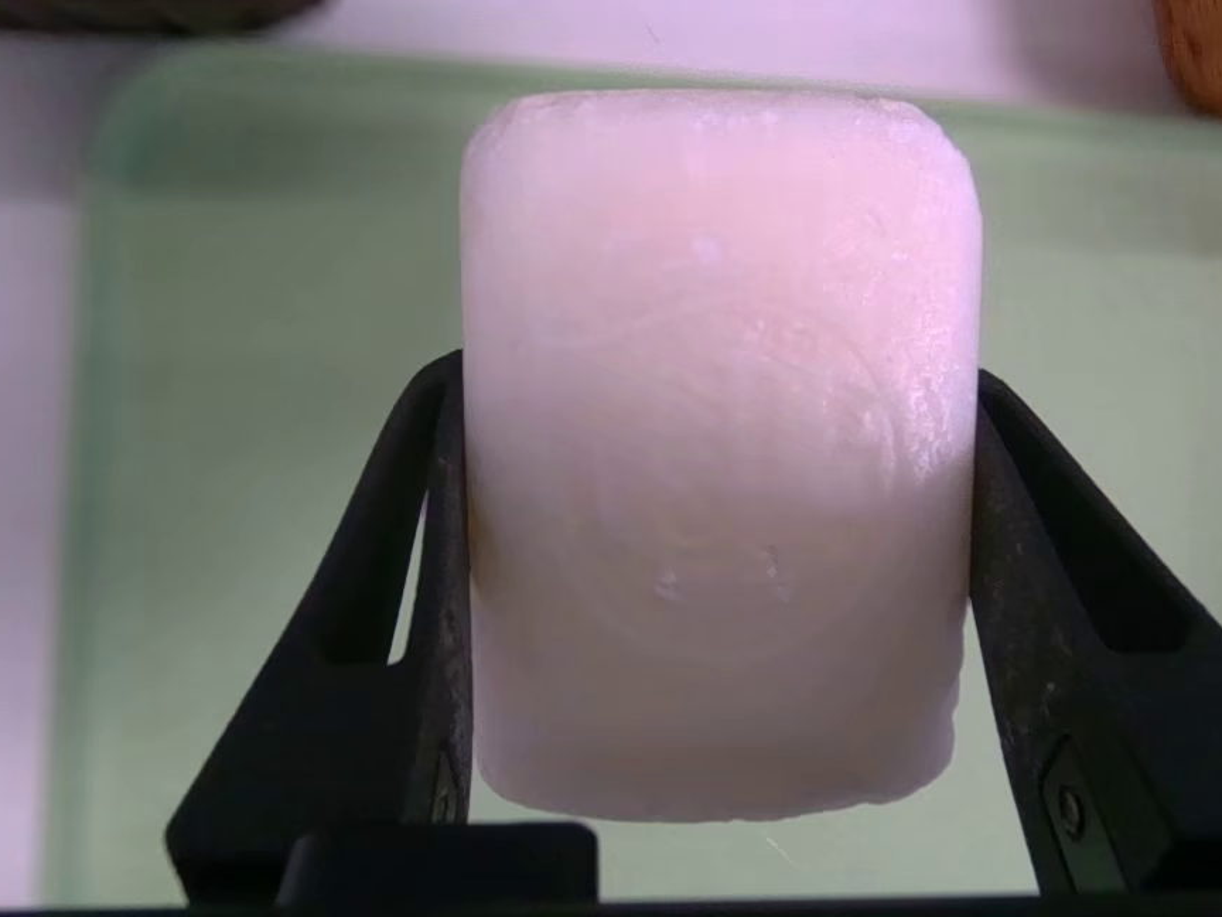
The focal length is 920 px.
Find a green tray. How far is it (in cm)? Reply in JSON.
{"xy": [204, 324], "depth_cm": 25.7}
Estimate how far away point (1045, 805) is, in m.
0.093
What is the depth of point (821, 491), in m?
0.110
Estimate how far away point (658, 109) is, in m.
0.108
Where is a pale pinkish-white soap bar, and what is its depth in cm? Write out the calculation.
Position in the image: (720, 452)
Edge pixels: (721, 91), (721, 821)
Apparent span = 821 - 91 = 730 px
Physical span: about 9.1 cm
Depth = focal length * physical span / apparent span = 920 * 9.1 / 730 = 11.5 cm
